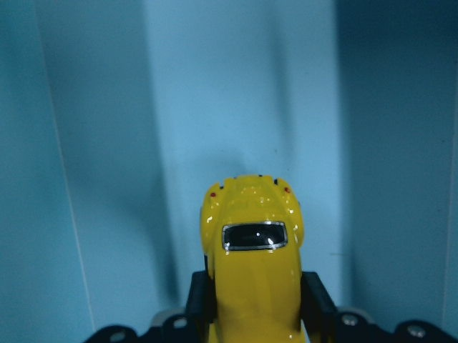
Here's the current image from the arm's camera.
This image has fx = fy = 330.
In this wrist-cam shot, should you move up or down to point straight at the yellow beetle car seen at (252, 226)?
up
What's the sideways correction so the jaws line up with the yellow beetle car seen at (252, 226)? Measure in millimeters.
3 to the left
